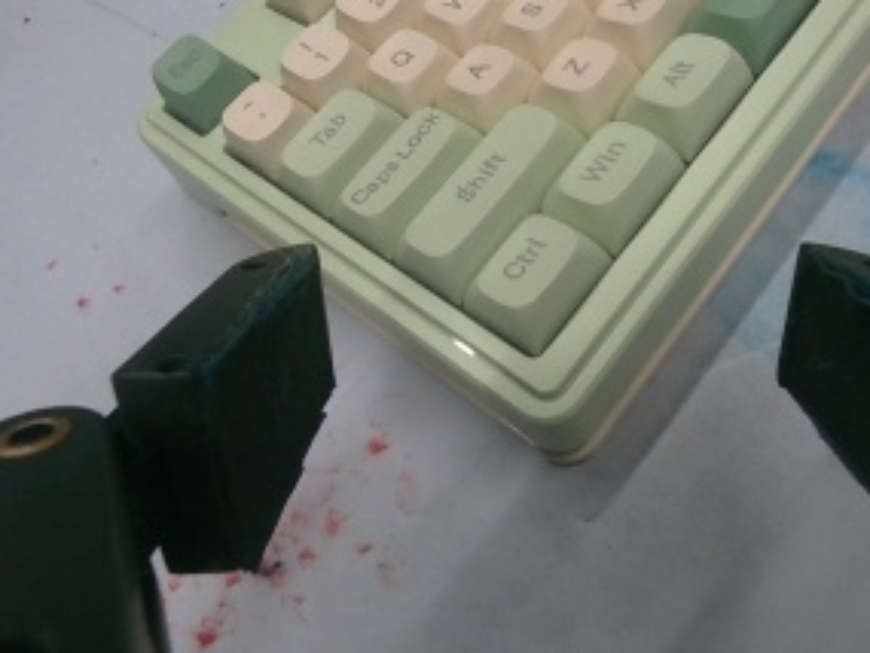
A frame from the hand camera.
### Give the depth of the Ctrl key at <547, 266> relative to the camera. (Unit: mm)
113 mm

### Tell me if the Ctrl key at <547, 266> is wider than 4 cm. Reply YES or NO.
NO

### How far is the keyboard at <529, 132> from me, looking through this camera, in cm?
12.6 cm

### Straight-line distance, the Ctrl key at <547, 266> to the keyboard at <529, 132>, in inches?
1.2 in

